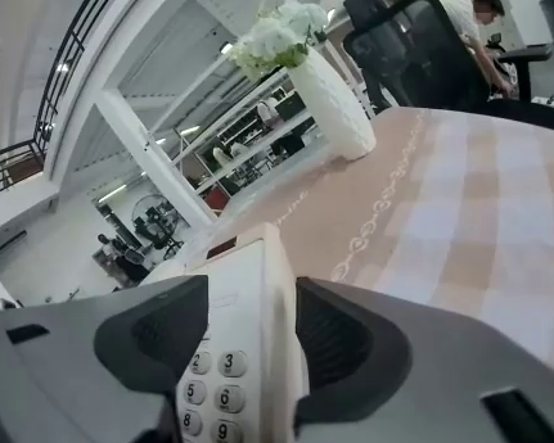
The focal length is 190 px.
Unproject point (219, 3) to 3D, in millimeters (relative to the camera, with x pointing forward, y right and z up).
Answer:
(1378, -630, 2624)

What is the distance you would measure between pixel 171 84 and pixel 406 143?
3.976 m

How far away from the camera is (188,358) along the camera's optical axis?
0.084 m

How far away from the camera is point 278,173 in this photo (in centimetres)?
213.5

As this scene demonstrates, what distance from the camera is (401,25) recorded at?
481mm

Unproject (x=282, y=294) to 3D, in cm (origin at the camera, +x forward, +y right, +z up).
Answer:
(12.2, 0.4, -4.6)

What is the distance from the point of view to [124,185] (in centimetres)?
425.2

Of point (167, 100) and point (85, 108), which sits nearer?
point (85, 108)

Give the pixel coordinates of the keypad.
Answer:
[207, 399]

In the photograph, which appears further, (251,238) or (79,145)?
(79,145)

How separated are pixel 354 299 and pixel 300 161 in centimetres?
202.8

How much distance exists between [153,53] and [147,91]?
93.2 cm

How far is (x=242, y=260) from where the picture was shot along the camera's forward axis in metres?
0.141

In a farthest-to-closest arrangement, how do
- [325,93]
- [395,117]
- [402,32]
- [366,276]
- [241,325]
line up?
[402,32] → [395,117] → [325,93] → [366,276] → [241,325]

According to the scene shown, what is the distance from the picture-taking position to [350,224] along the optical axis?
0.645ft

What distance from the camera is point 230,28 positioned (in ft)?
6.456

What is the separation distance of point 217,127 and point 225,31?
2.272 m

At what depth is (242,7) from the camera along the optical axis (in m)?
1.684
